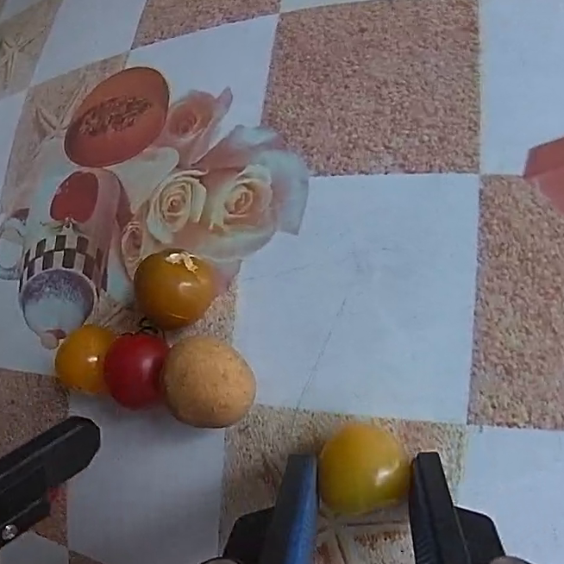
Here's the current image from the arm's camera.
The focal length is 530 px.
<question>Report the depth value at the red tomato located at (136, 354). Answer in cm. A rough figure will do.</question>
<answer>About 14 cm.</answer>
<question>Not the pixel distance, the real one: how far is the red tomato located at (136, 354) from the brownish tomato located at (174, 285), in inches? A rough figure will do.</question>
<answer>About 1 in.</answer>
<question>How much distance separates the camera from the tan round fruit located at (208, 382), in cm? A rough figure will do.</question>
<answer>About 13 cm.</answer>
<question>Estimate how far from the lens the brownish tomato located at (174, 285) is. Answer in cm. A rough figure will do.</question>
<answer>About 13 cm.</answer>
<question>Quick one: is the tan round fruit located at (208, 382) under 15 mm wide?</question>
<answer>No.</answer>
